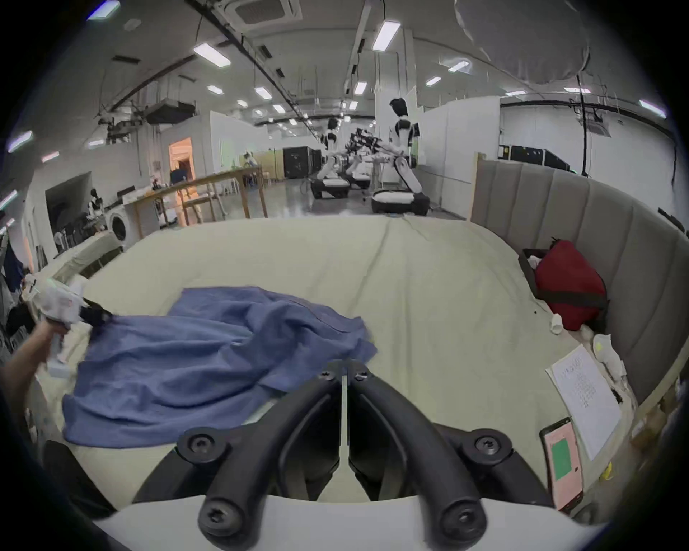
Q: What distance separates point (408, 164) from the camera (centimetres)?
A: 212.0 centimetres
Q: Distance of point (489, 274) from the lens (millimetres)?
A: 471 millimetres
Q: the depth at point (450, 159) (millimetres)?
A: 2404 millimetres
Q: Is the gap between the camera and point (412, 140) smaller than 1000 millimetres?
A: nope
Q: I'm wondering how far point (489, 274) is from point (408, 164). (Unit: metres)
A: 2.140 metres
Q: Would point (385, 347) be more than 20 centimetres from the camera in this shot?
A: yep
